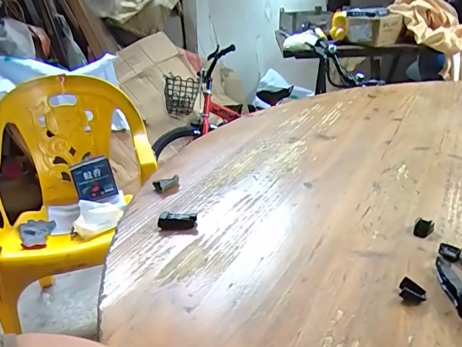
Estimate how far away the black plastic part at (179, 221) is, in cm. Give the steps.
Edges: (157, 221), (196, 220)
Actual span ~ 4.7 cm
Apparent span = sqrt((196 - 157)**2 + (221 - 220)**2) = 39 px
Focal length ~ 410 px
Depth = focal length * actual span / apparent span = 410 * 4.7 / 39 = 49.4 cm
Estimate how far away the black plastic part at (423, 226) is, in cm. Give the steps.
Edges: (414, 225), (433, 231)
Actual span ~ 2.2 cm
Apparent span = sqrt((433 - 414)**2 + (231 - 225)**2) = 20 px
Depth = focal length * actual span / apparent span = 410 * 2.2 / 20 = 45.1 cm
